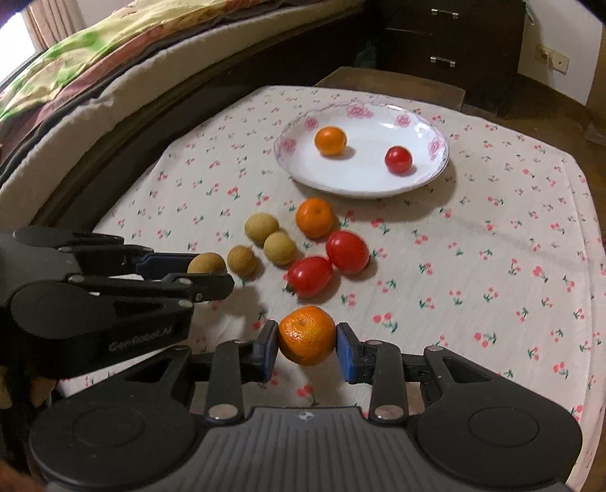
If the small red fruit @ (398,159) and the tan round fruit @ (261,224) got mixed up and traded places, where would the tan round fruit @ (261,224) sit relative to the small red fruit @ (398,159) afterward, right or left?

right

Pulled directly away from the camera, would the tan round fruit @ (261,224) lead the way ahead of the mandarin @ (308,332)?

yes

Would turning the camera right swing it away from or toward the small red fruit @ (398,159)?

toward

